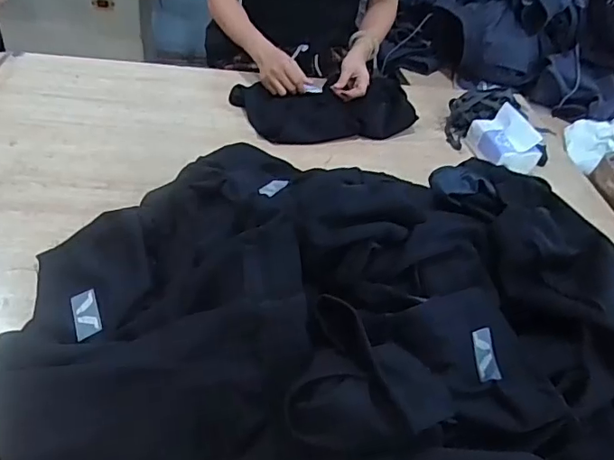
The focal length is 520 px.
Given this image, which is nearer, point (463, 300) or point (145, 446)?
point (145, 446)

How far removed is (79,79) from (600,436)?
1053mm

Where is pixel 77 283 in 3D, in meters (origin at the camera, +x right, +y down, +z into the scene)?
(-0.247, 0.058, 0.543)

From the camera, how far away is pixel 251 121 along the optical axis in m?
0.989

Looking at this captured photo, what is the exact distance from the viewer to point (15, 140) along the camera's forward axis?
2.846 feet

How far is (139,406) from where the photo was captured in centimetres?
46.4

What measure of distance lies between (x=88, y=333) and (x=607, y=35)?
131.0cm

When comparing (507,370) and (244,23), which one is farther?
(244,23)

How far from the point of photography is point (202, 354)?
47.0 centimetres

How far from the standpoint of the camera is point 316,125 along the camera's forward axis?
1.011 m

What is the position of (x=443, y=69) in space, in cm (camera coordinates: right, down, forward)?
(34.5, -40.8, 133.3)

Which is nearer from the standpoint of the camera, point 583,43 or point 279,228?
point 279,228

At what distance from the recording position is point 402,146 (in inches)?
40.22

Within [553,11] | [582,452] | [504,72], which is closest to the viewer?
[582,452]

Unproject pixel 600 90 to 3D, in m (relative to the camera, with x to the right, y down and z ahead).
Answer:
(0.676, -0.322, 1.234)

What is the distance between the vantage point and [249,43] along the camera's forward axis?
3.612 feet

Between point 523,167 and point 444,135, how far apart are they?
16.3cm

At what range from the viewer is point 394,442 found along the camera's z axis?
1.459 ft

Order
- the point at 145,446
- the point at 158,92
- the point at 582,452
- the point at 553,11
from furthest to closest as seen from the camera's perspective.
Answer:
the point at 553,11 → the point at 158,92 → the point at 582,452 → the point at 145,446

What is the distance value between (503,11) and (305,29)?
47.1cm

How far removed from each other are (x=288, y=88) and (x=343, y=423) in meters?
0.741

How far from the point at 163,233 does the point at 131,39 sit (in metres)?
1.599

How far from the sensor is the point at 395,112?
1.064 meters
